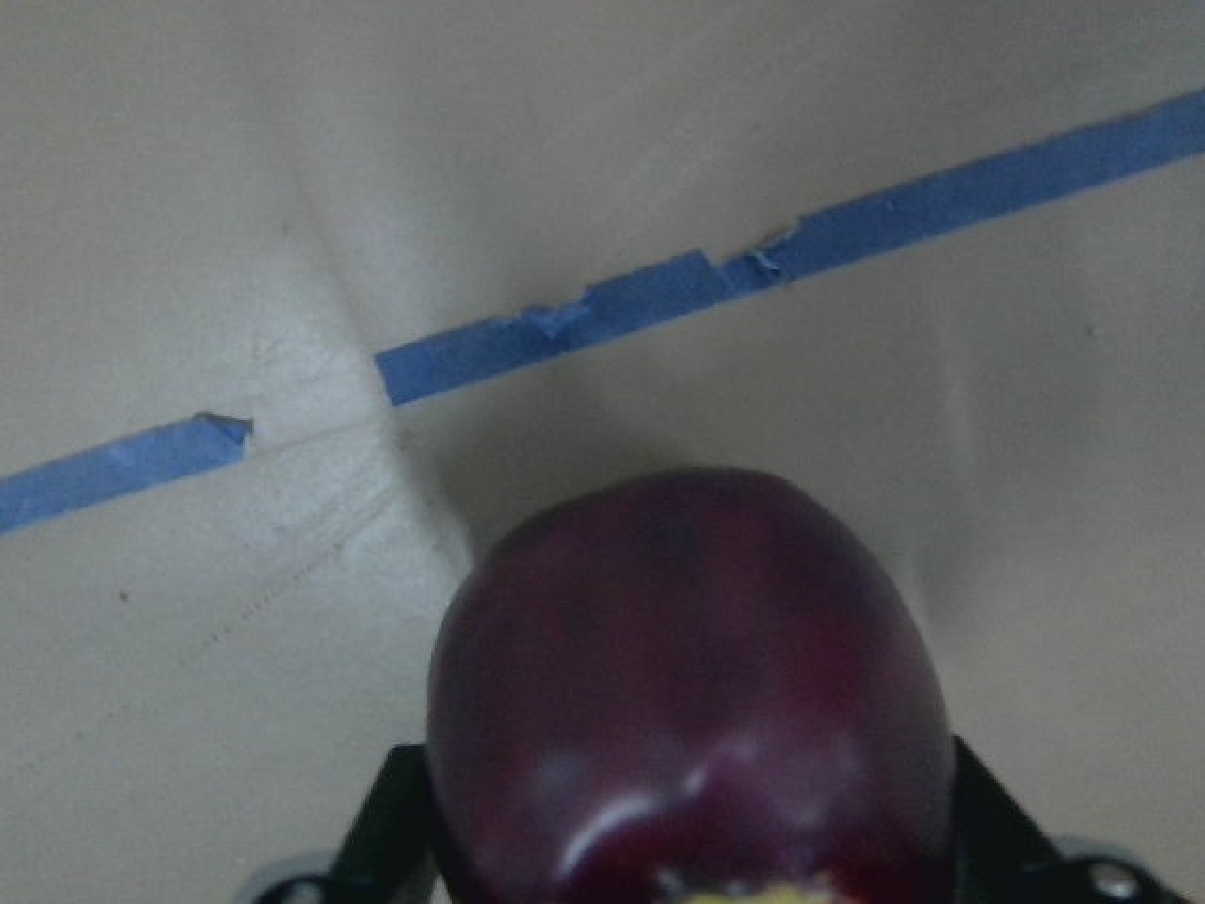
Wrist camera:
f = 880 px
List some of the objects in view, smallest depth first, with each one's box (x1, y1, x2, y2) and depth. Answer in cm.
blue tape strip: [377, 90, 1205, 405]; 14.1 cm
blue tape strip: [0, 414, 250, 533]; 15.6 cm

